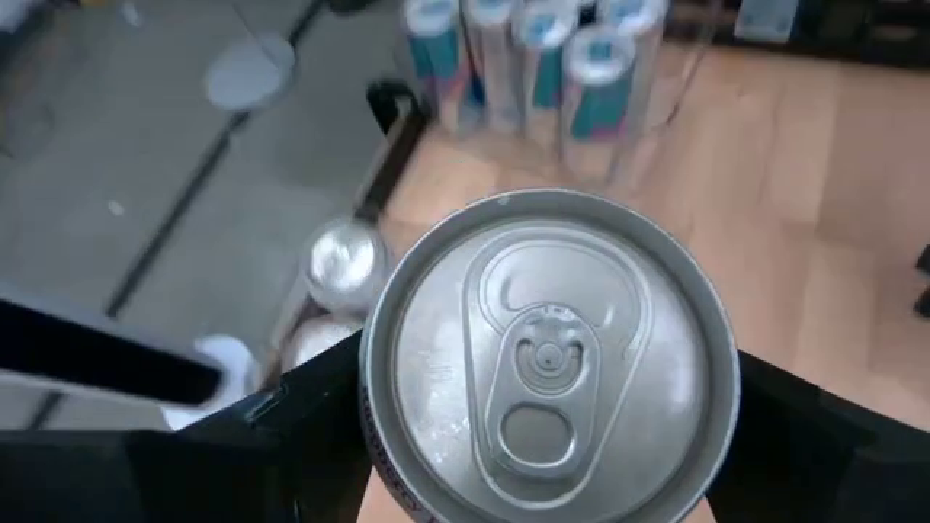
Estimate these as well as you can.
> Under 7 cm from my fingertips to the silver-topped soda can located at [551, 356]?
yes
